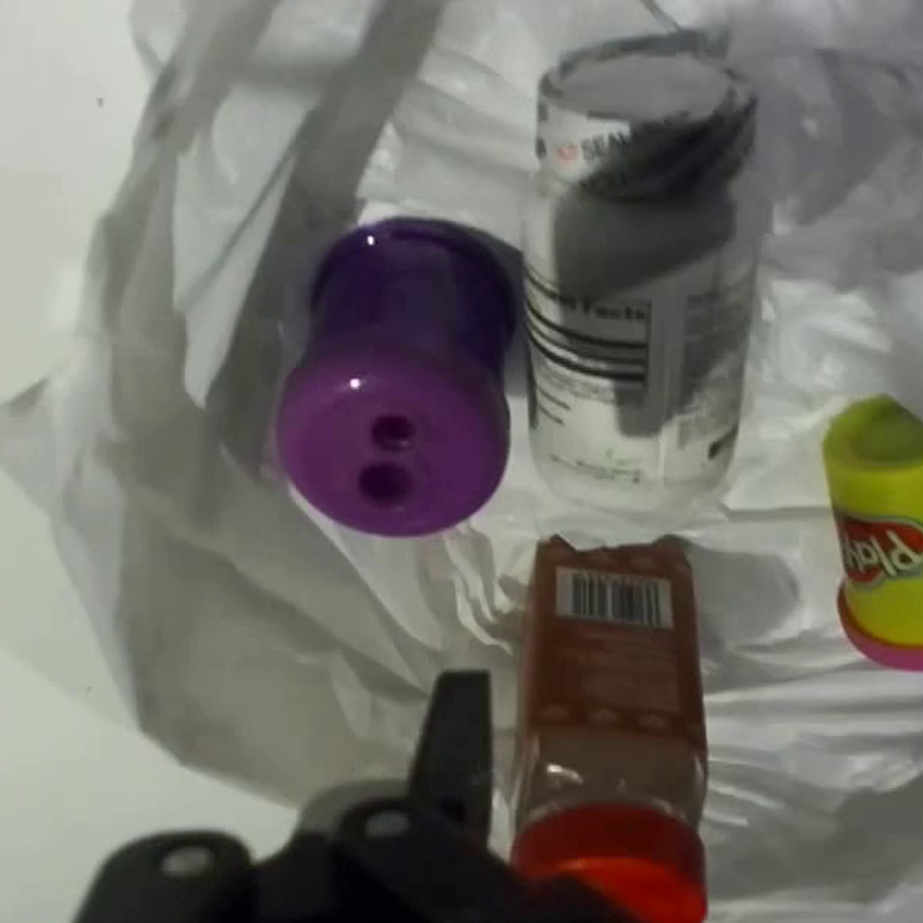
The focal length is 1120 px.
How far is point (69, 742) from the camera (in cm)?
38.8
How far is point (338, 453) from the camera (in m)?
0.217
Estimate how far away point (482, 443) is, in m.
0.219
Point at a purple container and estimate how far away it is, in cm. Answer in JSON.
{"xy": [390, 404], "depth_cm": 21.1}
